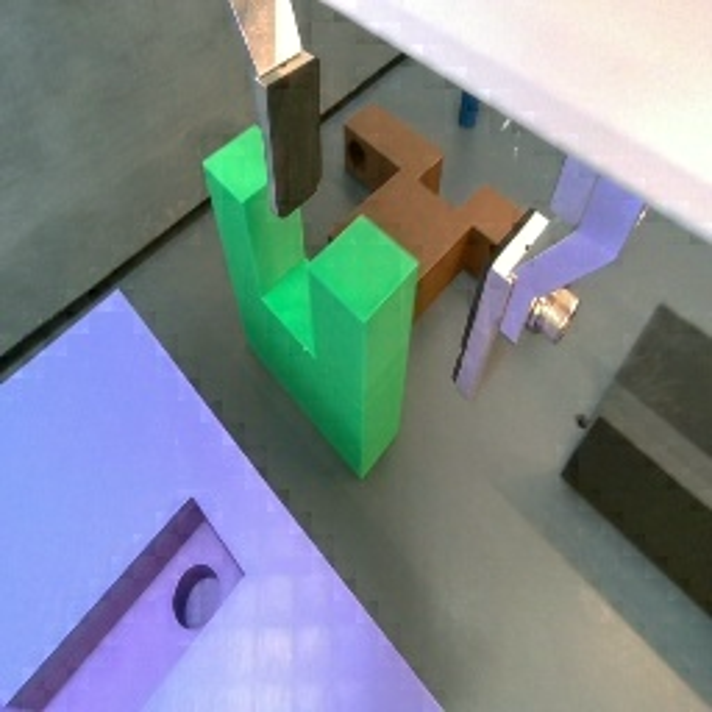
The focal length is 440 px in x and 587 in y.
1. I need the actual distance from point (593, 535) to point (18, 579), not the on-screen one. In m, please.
0.251 metres
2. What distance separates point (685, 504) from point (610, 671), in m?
0.063 metres
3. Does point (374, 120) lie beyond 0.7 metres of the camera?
no
